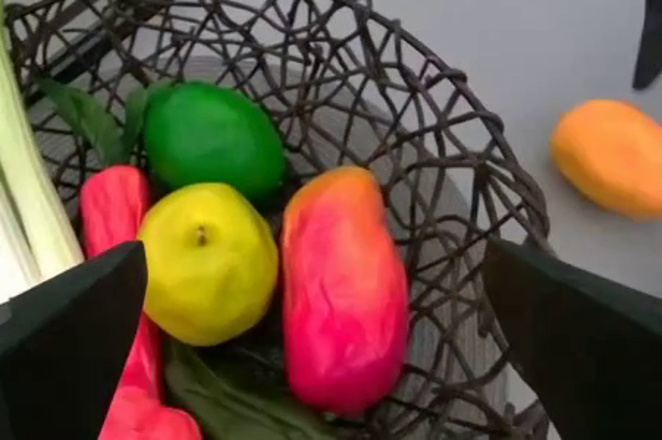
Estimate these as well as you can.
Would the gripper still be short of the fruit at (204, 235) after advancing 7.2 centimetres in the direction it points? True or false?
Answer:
true
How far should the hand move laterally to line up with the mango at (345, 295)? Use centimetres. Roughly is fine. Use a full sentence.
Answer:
The left/right displacement of the mango at (345, 295) relative to the tool tip is 2 centimetres right.
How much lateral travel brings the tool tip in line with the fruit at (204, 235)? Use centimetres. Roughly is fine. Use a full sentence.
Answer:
Lining my fingers up with the fruit at (204, 235) takes a sideways move of 4 centimetres left.
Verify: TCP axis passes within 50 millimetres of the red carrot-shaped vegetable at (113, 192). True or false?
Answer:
false
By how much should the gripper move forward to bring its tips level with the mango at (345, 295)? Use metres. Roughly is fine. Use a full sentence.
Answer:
Measured along the approach axis, the fingertips are short of the mango at (345, 295) by 0.08 metres.
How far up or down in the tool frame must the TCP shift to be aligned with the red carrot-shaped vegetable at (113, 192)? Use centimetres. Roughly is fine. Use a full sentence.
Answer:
The gripper's vertical error to the red carrot-shaped vegetable at (113, 192), expressed in its own frame, is 4 centimetres down.
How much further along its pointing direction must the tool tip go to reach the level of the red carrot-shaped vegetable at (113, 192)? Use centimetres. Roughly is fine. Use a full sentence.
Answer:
Ignoring sideways offset, the red carrot-shaped vegetable at (113, 192) is ahead of the fingertips along the gripper's pointing direction by 14 centimetres.
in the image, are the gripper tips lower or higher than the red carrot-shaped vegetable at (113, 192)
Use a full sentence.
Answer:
The gripper tips are lower in the image.
